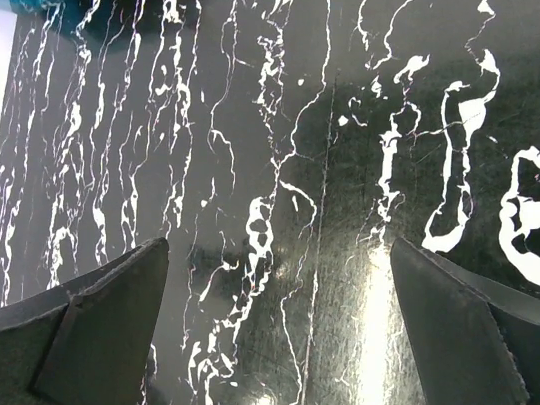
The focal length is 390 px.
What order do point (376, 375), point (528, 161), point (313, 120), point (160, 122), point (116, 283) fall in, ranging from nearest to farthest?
point (116, 283) → point (528, 161) → point (376, 375) → point (313, 120) → point (160, 122)

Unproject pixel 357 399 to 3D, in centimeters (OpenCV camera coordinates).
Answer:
(5.2, 11.8, 23.2)

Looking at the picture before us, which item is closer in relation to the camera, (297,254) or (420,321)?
(420,321)

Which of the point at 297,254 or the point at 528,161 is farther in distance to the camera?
the point at 297,254

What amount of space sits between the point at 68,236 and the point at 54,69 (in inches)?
9.38

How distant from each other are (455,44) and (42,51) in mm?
563

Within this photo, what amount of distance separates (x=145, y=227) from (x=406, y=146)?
0.819ft

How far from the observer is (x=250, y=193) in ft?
0.985

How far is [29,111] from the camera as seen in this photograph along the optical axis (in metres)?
0.562

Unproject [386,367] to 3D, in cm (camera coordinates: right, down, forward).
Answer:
(6.8, 9.6, 22.4)

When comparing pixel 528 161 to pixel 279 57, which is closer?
pixel 528 161

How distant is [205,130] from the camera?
339 millimetres

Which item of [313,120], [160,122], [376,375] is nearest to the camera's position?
[376,375]

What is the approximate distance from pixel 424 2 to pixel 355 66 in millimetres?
55

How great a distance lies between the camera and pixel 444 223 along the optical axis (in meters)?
0.214

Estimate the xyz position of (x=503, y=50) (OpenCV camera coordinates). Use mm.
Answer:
(127, -83, 206)

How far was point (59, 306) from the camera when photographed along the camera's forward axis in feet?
0.282

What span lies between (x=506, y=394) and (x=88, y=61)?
0.526 m

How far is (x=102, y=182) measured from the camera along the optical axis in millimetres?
426

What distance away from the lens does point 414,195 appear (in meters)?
0.226

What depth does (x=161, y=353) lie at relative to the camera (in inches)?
13.34

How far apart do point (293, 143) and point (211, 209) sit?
9.1 cm

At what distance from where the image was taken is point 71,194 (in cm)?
46.3
